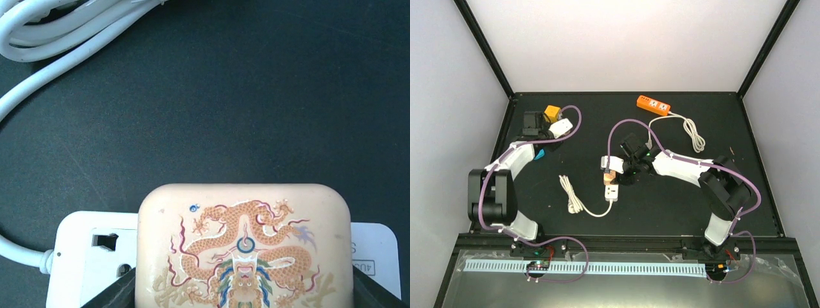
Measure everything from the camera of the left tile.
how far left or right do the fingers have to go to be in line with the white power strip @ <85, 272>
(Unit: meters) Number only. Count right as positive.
-0.068

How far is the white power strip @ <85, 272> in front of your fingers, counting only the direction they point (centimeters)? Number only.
2.3

